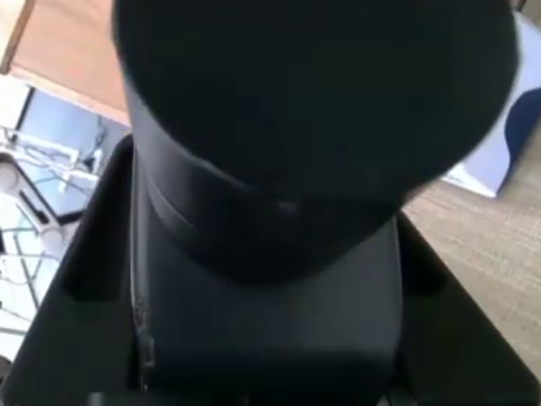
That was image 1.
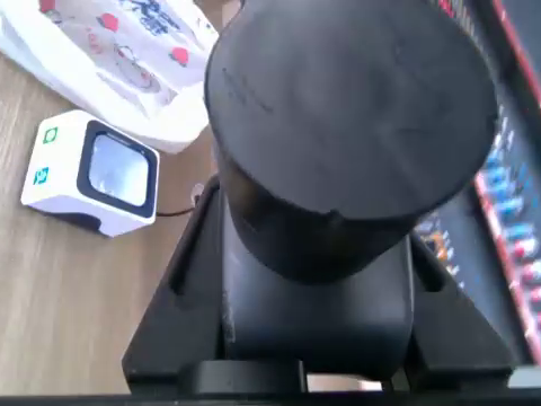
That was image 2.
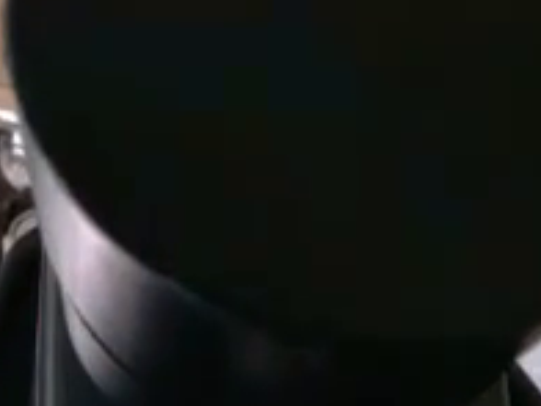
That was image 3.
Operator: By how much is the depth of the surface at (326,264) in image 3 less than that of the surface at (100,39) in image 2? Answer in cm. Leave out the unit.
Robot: 43.6
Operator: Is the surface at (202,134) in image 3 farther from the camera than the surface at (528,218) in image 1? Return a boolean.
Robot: false
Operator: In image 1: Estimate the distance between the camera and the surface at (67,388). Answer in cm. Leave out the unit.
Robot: 6.9
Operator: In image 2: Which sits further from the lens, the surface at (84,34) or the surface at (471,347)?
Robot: surface at (84,34)
